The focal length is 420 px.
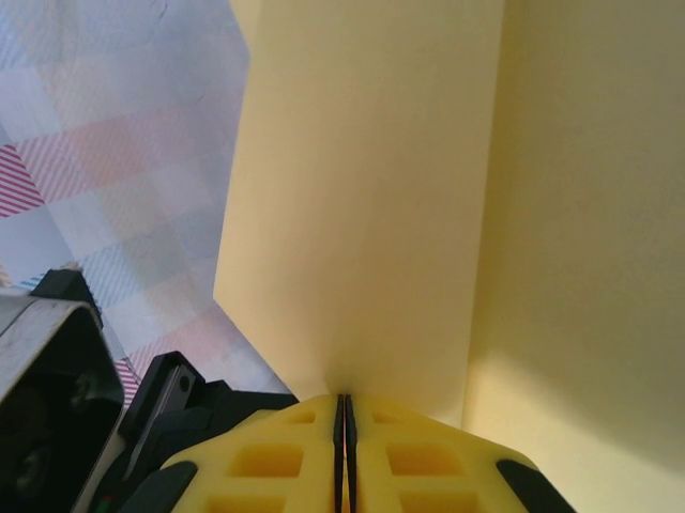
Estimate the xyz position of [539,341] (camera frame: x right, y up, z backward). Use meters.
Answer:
(0.041, -0.017, -0.084)

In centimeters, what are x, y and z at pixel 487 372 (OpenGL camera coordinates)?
(3.5, -2.7, -9.7)

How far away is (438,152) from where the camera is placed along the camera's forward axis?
81mm

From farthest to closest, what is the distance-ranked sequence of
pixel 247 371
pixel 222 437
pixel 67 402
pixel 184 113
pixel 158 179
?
pixel 247 371 → pixel 158 179 → pixel 184 113 → pixel 67 402 → pixel 222 437

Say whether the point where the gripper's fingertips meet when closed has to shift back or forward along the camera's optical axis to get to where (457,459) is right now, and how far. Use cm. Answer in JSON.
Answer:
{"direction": "back", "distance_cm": 3.0}

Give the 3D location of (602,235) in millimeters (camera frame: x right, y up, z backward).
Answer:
(42, 4, -66)

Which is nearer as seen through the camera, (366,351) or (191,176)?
(366,351)

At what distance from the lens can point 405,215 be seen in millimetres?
90

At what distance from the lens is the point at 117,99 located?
0.192 meters

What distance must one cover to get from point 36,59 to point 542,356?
0.323 metres

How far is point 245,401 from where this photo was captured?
0.136 meters

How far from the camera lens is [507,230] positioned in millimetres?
78

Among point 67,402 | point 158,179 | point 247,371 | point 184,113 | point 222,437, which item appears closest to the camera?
point 222,437

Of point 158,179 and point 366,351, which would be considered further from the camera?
point 158,179

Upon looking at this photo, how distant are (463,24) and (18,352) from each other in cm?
10.0

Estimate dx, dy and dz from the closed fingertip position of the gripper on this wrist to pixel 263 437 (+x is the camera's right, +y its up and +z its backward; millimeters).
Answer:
(-14, 5, 23)

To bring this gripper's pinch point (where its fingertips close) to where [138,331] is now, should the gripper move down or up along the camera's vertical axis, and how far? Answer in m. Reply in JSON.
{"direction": "down", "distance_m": 0.043}

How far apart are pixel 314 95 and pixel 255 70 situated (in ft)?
0.069

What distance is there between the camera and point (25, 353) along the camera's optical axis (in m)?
0.080

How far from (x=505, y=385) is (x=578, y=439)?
1.7 centimetres

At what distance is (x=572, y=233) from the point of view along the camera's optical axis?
0.229ft

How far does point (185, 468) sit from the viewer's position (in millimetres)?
61

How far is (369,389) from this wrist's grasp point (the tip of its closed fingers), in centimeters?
1.5

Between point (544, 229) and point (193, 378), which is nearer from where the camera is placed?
point (544, 229)

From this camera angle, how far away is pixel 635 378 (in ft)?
0.239

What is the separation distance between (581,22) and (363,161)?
4.6 cm

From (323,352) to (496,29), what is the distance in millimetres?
82
